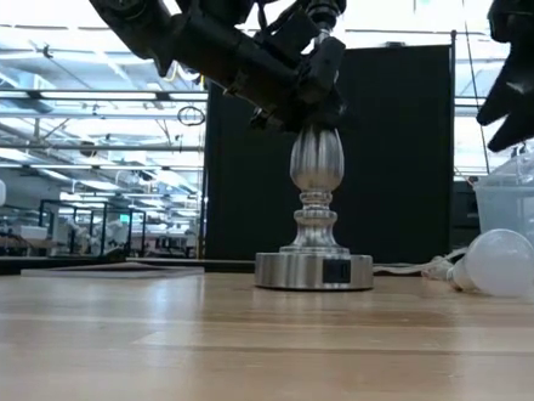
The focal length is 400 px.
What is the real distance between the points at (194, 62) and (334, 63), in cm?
13.5
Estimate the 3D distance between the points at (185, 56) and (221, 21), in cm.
4.8
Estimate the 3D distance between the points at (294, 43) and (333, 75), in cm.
8.6
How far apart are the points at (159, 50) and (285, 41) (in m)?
0.12
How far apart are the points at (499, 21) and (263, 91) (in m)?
0.23
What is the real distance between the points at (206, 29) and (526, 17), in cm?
28.4
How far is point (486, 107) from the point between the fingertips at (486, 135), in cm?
3.6
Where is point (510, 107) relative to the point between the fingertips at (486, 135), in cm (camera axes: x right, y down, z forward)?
0.3, -1.4, -3.9
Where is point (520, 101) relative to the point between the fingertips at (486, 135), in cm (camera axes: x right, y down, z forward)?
0.9, -1.8, -4.3
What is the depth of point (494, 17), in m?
0.36
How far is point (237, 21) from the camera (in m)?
0.41
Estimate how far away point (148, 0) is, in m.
0.36
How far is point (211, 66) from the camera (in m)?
0.38
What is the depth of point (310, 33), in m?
0.41
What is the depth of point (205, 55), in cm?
37.0
